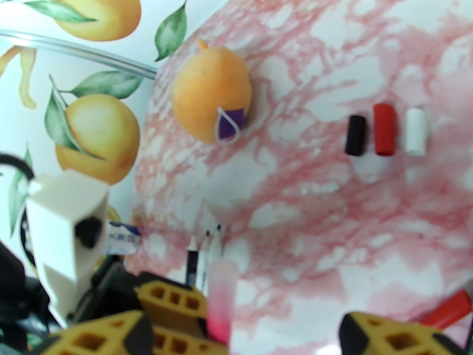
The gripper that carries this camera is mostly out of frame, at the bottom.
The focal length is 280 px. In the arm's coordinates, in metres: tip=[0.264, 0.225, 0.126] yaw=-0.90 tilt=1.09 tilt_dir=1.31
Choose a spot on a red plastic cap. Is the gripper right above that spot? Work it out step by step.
Red plastic cap: pixel (385, 129)
Going straight down, the gripper lands at: (382, 300)
Gap right in the image ≈ 0.027 m
Gap up in the image ≈ 0.118 m
Image right, in the arm's axes = (cos(yaw), sin(yaw)) = (cos(-0.90), sin(-0.90)) = (0.622, -0.783)
Image up, in the arm's axes = (-sin(yaw), cos(yaw)) = (0.783, 0.622)
Move = gap right · image right + gap up · image up = 0.027 · (0.622, -0.783) + 0.118 · (0.783, 0.622) = (0.109, 0.052) m
Target = tip + move = (0.264, 0.225) + (0.109, 0.052) = (0.373, 0.277) m
Distance to move = √(0.109² + 0.052²) = 0.121 m
Lined up (within 0.02 m)? 0.121 ≥ 0.02, so no
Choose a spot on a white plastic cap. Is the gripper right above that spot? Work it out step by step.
White plastic cap: pixel (417, 133)
Going straight down, the gripper lands at: (382, 300)
Gap right in the image ≈ 0.049 m
Gap up in the image ≈ 0.107 m
Image right, in the arm's axes = (cos(yaw), sin(yaw)) = (cos(-0.90), sin(-0.90)) = (0.622, -0.783)
Image up, in the arm's axes = (-sin(yaw), cos(yaw)) = (0.783, 0.622)
Move = gap right · image right + gap up · image up = 0.049 · (0.622, -0.783) + 0.107 · (0.783, 0.622) = (0.114, 0.028) m
Target = tip + move = (0.264, 0.225) + (0.114, 0.028) = (0.378, 0.253) m
Distance to move = √(0.114² + 0.028²) = 0.117 m
Lined up (within 0.02 m)? 0.117 ≥ 0.02, so no
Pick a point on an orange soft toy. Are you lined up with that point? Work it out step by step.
Orange soft toy: pixel (212, 98)
Going straight down, the gripper lands at: (382, 300)
Gap right in the image ≈ -0.109 m
Gap up in the image ≈ 0.192 m
Image right, in the arm's axes = (cos(yaw), sin(yaw)) = (cos(-0.90), sin(-0.90)) = (0.622, -0.783)
Image up, in the arm's axes = (-sin(yaw), cos(yaw)) = (0.783, 0.622)
Move = gap right · image right + gap up · image up = -0.109 · (0.622, -0.783) + 0.192 · (0.783, 0.622) = (0.083, 0.205) m
Target = tip + move = (0.264, 0.225) + (0.083, 0.205) = (0.347, 0.430) m
Distance to move = √(0.083² + 0.205²) = 0.221 m
Lined up (within 0.02 m)? 0.221 ≥ 0.02, so no
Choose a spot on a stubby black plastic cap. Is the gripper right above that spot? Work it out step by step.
Stubby black plastic cap: pixel (355, 136)
Going straight down, the gripper lands at: (382, 300)
Gap right in the image ≈ 0.001 m
Gap up in the image ≈ 0.123 m
Image right, in the arm's axes = (cos(yaw), sin(yaw)) = (cos(-0.90), sin(-0.90)) = (0.622, -0.783)
Image up, in the arm's axes = (-sin(yaw), cos(yaw)) = (0.783, 0.622)
Move = gap right · image right + gap up · image up = 0.001 · (0.622, -0.783) + 0.123 · (0.783, 0.622) = (0.097, 0.076) m
Target = tip + move = (0.264, 0.225) + (0.097, 0.076) = (0.361, 0.301) m
Distance to move = √(0.097² + 0.076²) = 0.123 m
Lined up (within 0.02 m)? 0.123 ≥ 0.02, so no
